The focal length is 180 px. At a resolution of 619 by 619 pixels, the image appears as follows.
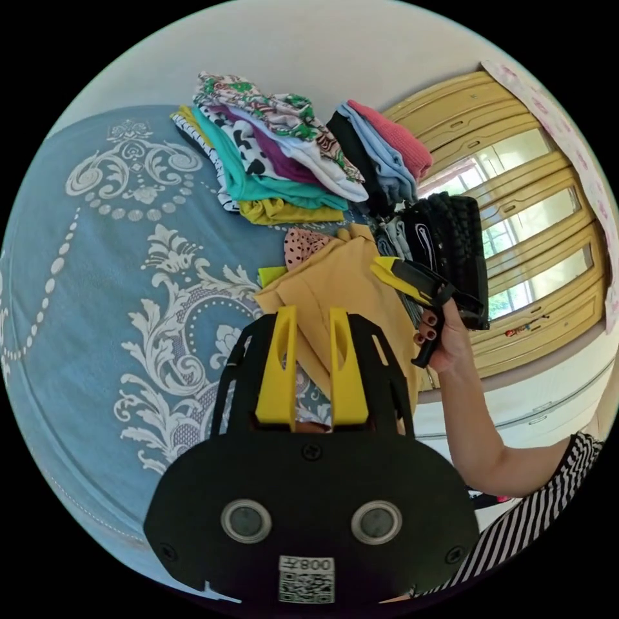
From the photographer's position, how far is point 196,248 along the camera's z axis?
7.70 inches

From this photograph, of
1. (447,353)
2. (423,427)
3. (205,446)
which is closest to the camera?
(205,446)

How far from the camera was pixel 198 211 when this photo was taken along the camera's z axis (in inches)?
8.26

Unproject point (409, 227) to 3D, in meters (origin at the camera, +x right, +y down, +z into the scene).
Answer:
(0.318, -0.283, 0.494)

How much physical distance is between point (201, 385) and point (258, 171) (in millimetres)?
259

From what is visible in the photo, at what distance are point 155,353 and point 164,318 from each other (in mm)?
36

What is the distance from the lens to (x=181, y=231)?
7.30 inches

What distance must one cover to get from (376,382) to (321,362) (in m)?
0.188

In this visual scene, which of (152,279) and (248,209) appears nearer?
(152,279)

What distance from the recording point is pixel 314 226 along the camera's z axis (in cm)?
40.8

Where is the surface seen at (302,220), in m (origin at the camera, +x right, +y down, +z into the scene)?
(-0.017, -0.199, 0.347)

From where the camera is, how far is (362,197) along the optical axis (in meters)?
0.377

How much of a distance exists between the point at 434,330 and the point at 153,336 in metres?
0.334

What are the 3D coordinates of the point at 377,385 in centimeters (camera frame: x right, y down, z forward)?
(2.9, 3.0, 7.2)

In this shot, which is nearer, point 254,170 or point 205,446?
point 205,446

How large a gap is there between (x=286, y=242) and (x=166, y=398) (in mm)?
283

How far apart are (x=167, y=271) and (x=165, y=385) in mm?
122

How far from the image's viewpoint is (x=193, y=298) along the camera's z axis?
17.4cm

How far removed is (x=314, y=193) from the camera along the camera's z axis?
295 millimetres

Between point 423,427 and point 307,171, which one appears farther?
point 423,427

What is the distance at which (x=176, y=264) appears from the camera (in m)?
0.173

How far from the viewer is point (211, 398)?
0.520 feet

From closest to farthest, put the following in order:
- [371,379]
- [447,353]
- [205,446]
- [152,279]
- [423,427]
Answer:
[205,446] < [371,379] < [152,279] < [447,353] < [423,427]
